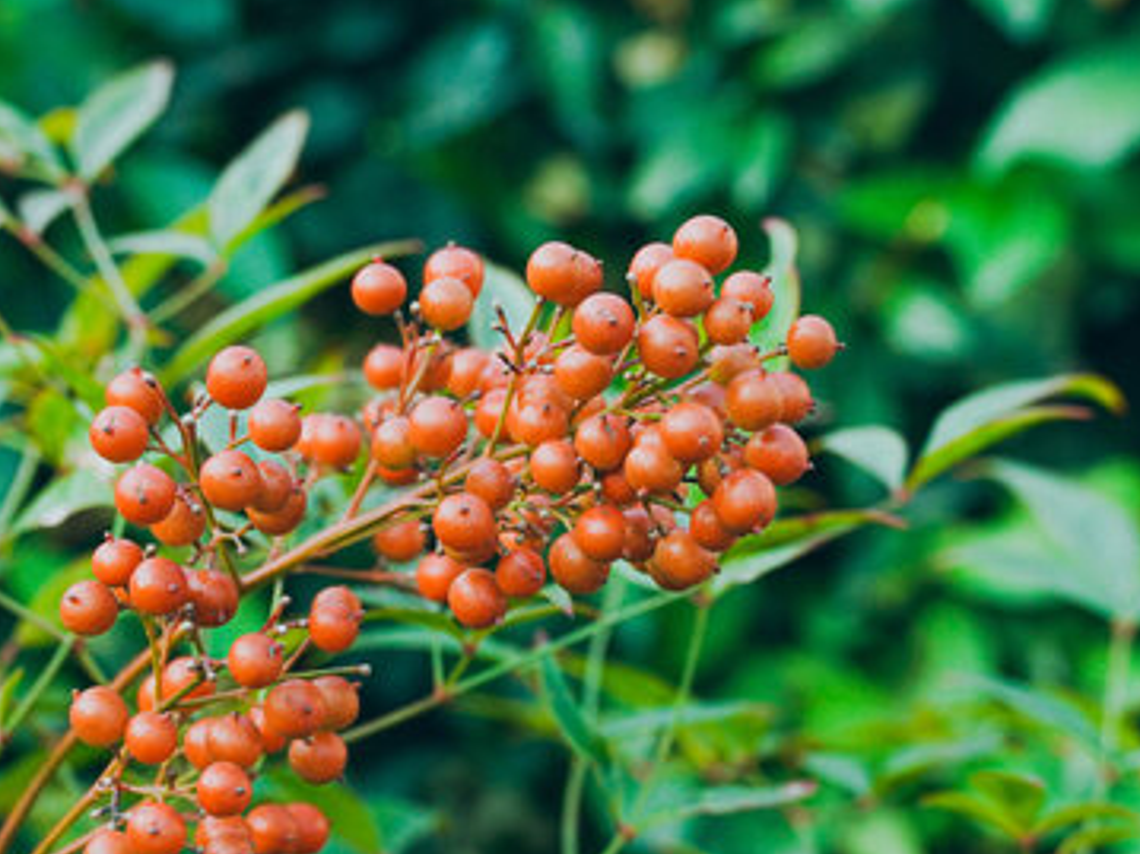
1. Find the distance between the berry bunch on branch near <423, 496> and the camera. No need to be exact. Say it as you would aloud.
two hundred forty millimetres
